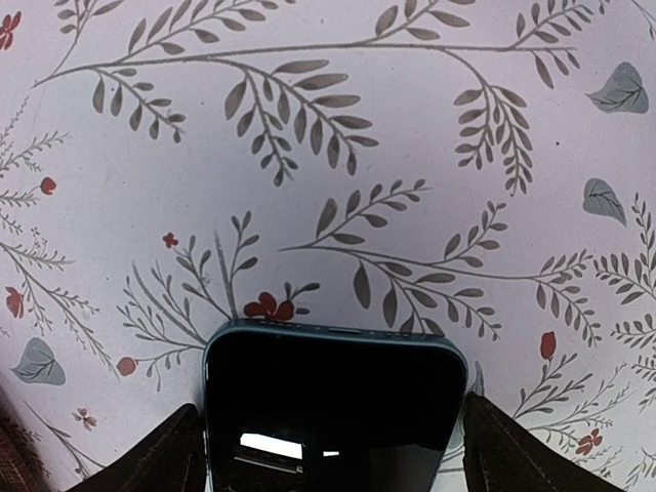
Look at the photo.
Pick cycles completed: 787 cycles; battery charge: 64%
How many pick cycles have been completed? 787 pick cycles have been completed.
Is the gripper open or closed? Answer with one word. Open
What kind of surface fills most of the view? It is a pale surface printed with grey leafy branches, blue-grey leaves and small red flowers.
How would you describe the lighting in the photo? Dim and uneven, with darker corners
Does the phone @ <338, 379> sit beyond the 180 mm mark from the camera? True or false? False.
